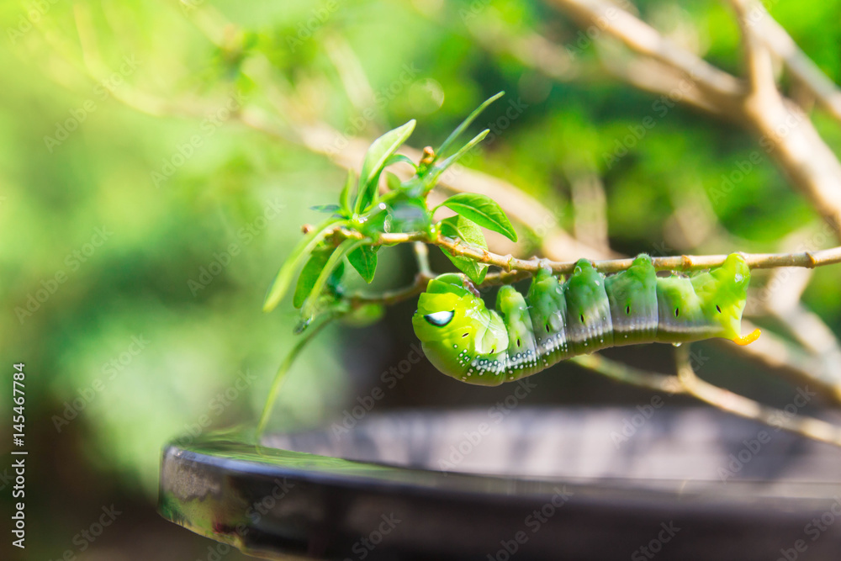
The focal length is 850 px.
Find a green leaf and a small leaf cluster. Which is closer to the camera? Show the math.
Green leaf: pixel (294, 262), depth ≈ 16.8 cm
Small leaf cluster: pixel (384, 218), depth ≈ 18.9 cm
Compare the depths: 16.8 < 18.9
Answer: green leaf
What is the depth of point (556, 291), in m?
0.242
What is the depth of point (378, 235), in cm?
18.7
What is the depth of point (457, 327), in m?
0.231
